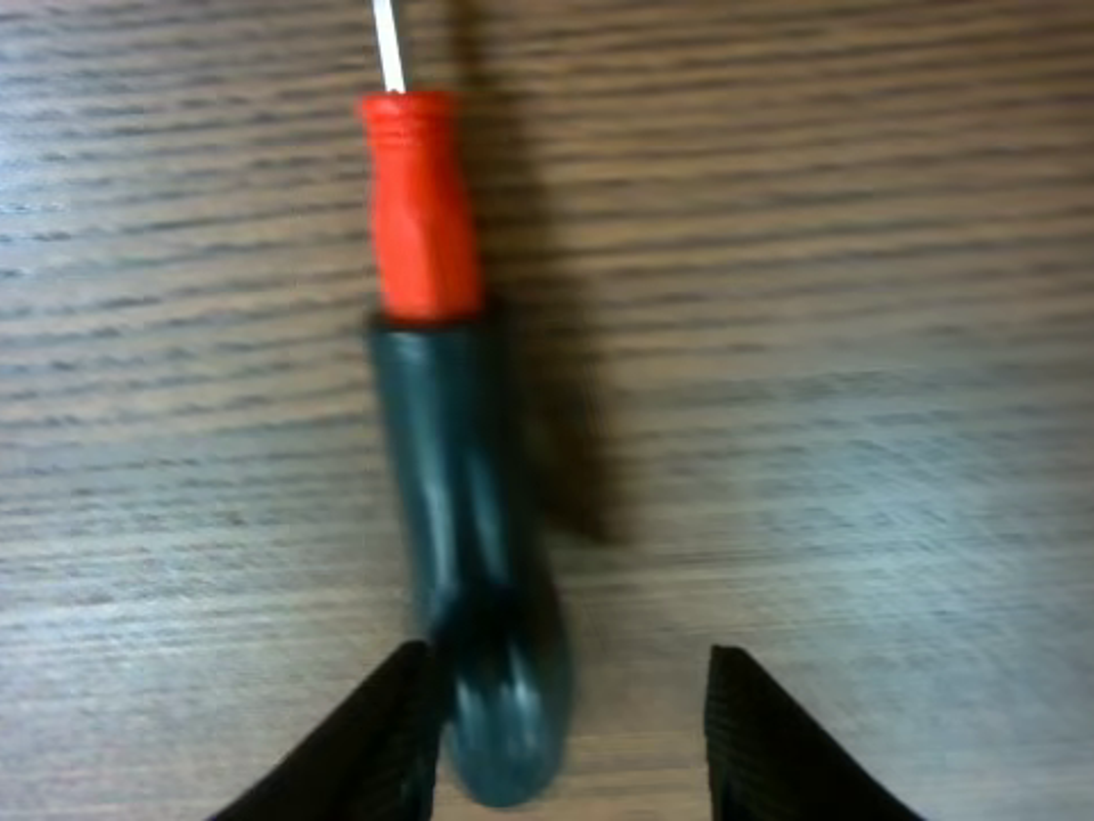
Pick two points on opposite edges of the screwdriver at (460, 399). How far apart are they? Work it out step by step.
Actual size: about 1.7 cm
Endpoints: (382, 415), (514, 389)
Size in pixels = sqrt((514 - 382)^2 + (415 - 389)^2) = 135 px
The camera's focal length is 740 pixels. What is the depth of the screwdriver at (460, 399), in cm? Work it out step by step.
Depth = focal length * actual size / size in pixels = 740 * 1.7 / 135 = 9.3 cm
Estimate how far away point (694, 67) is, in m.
0.087
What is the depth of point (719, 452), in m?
0.107
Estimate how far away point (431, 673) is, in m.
0.090
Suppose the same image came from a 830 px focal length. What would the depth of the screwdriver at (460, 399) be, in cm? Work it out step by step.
Depth = focal length * actual size / size in pixels = 830 * 1.7 / 135 = 10.5 cm
